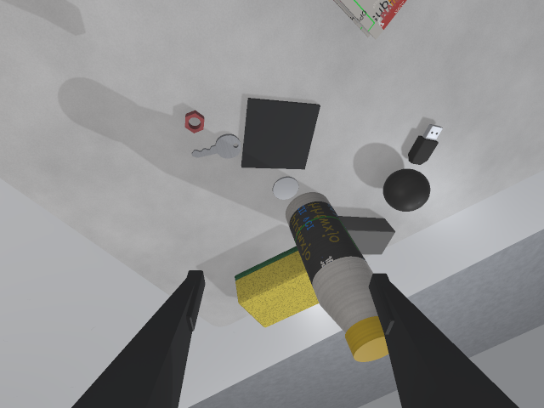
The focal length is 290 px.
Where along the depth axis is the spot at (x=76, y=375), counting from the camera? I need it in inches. 14.6 inches
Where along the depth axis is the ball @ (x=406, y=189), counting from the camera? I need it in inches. 9.8 inches
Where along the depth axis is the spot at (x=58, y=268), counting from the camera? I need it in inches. 10.4 inches
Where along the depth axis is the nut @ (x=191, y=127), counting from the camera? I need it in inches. 8.1 inches
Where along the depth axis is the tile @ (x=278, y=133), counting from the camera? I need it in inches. 8.8 inches
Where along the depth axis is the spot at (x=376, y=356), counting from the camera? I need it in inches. 7.2 inches
